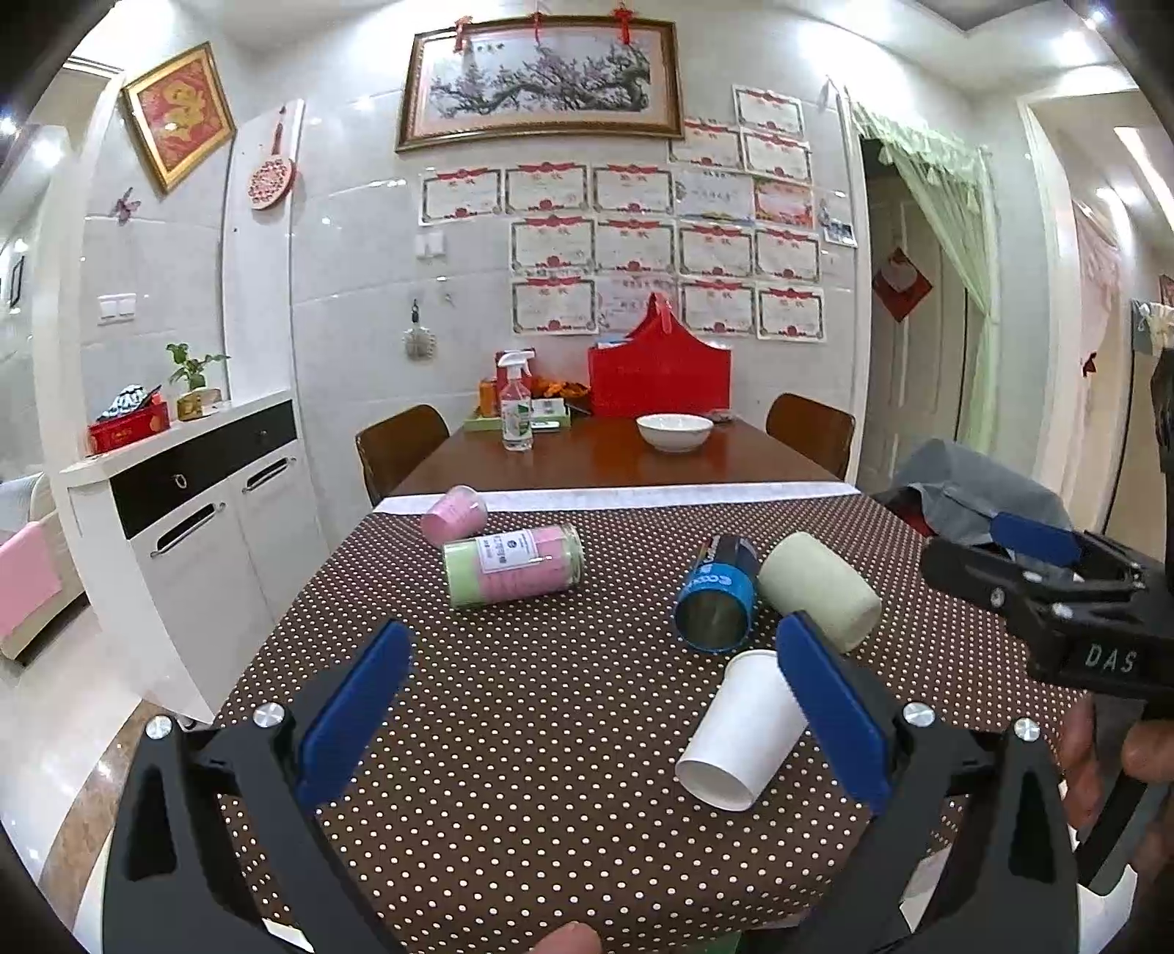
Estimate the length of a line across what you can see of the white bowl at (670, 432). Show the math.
True span ≈ 14.6 cm
Edges: (640, 433), (709, 433)
Span in the image = 709 - 640 = 69 px
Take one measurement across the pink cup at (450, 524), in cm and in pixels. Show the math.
True span ≈ 8.7 cm
Edges: (430, 543), (479, 497)
Span in the image = sqrt((479 - 430)^2 + (543 - 497)^2) = 67 px
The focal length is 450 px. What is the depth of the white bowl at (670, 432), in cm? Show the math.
Depth = focal length * true span / span in the image = 450 * 14.6 / 69 = 95.2 cm
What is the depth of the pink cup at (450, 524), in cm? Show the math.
Depth = focal length * true span / span in the image = 450 * 8.7 / 67 = 58.4 cm
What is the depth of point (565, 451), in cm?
96.6
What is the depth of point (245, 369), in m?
1.311
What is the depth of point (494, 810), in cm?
22.2
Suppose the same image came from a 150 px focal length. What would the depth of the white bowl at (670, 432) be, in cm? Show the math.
Depth = focal length * true span / span in the image = 150 * 14.6 / 69 = 31.7 cm
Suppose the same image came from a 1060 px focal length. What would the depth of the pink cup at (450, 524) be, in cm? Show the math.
Depth = focal length * true span / span in the image = 1060 * 8.7 / 67 = 137.6 cm
